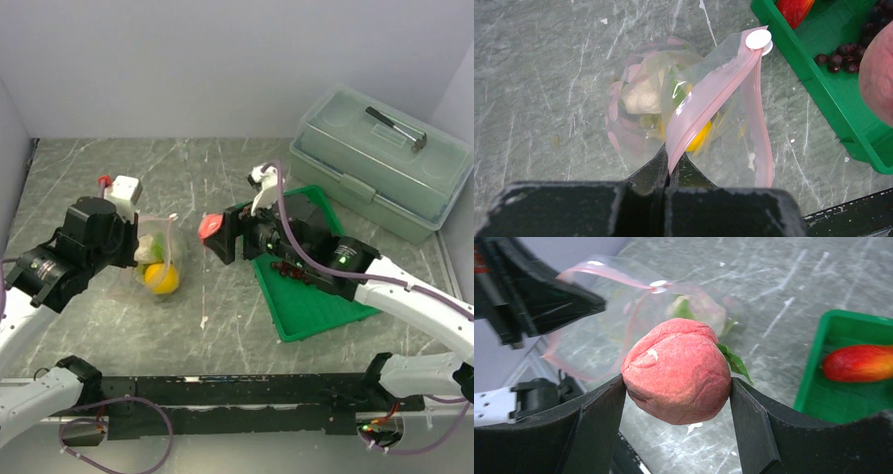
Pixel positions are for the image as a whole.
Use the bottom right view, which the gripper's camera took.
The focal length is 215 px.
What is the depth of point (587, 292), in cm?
23.8
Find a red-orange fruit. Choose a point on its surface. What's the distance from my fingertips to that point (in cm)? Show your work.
Where the fingertips would meet: at (679, 381), depth ≈ 14.9 cm
Red-orange fruit: at (860, 363), depth ≈ 29.6 cm
Ahead = object depth − fingertip depth = 29.6 − 14.9 = 14.7 cm
Right of the fingertips ≈ 24.8 cm
Down from the fingertips ≈ -0.6 cm
Straight-line distance = √(ahead² + right² + down²) = √(14.7² + 24.8² + (-0.6)²) = 28.8 cm
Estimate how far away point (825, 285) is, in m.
0.394
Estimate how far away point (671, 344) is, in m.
0.126
